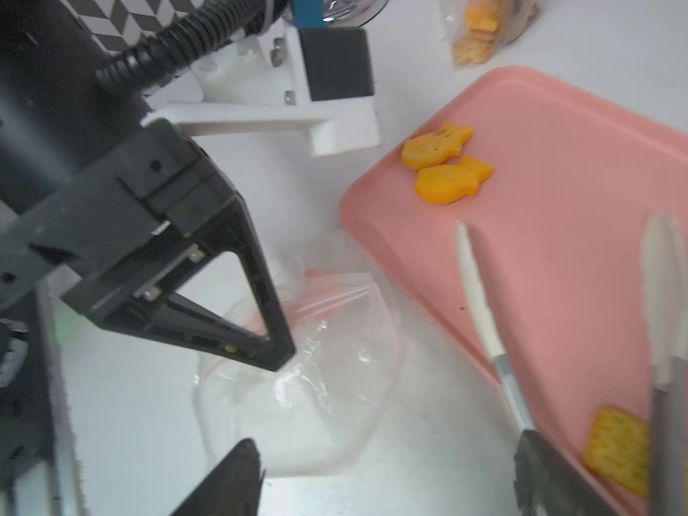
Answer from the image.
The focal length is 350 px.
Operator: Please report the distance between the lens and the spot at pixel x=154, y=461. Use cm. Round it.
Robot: 23 centimetres
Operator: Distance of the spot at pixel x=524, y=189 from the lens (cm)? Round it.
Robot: 26 centimetres
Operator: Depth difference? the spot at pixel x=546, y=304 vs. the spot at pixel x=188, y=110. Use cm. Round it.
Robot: 10 centimetres
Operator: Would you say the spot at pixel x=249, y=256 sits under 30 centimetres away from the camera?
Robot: Yes
